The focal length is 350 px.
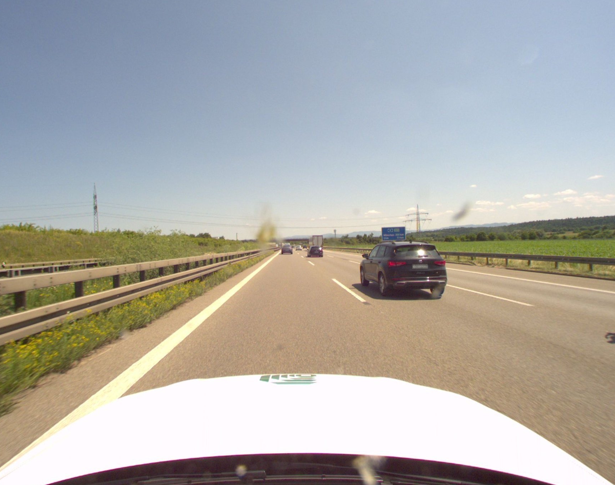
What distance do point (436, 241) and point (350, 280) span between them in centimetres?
594

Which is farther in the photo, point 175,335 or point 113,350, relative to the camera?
point 175,335

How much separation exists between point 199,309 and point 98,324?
2985mm

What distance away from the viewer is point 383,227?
5291cm

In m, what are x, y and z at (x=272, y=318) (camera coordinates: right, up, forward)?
(-0.75, -1.54, 7.13)

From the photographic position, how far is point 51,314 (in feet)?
15.0

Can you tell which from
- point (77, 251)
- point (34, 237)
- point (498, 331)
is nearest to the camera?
point (498, 331)

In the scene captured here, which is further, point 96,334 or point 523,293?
point 523,293

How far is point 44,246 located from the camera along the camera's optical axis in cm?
4108

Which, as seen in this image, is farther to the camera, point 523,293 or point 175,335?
point 523,293

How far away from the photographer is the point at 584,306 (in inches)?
331

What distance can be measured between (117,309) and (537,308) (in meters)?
8.93

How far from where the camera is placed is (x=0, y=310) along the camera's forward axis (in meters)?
4.18

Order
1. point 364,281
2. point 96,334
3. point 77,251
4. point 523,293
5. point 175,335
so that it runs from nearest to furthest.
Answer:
point 96,334 → point 175,335 → point 523,293 → point 364,281 → point 77,251

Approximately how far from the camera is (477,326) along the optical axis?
6425 mm

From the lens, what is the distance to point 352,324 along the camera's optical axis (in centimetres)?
659

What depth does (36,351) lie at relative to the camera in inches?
148

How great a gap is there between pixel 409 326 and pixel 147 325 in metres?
4.93

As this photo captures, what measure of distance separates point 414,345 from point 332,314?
8.25 ft

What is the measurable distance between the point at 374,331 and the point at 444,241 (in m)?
4.30

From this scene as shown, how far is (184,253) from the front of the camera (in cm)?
1384

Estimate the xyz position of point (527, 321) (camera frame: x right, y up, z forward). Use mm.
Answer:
(4135, -1480, 6889)

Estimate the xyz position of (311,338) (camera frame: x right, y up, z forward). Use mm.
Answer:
(47, -1540, 5654)
